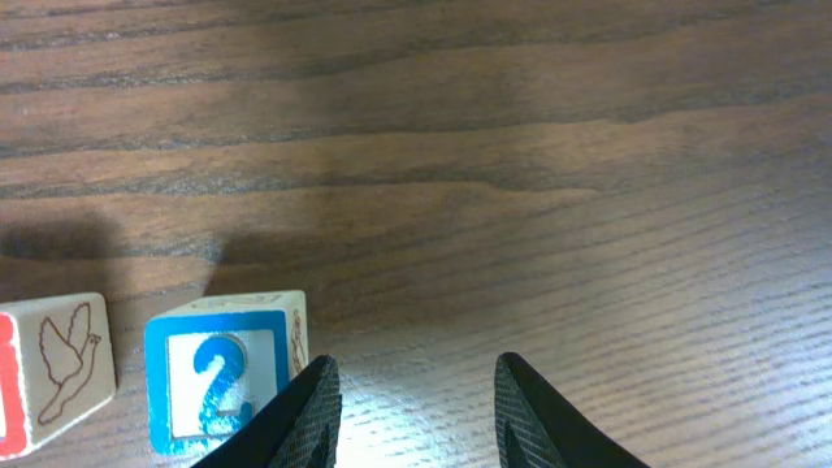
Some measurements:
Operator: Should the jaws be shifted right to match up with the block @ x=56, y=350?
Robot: no
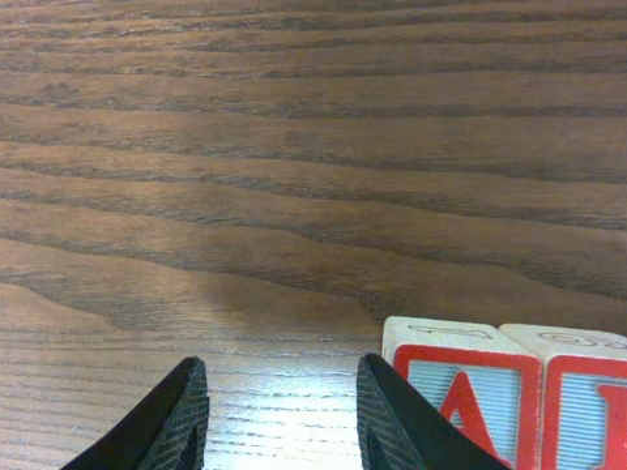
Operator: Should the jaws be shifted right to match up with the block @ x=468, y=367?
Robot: yes
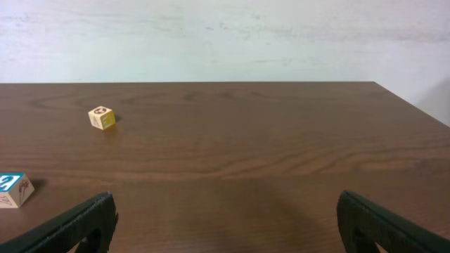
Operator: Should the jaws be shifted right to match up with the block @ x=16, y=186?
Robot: no
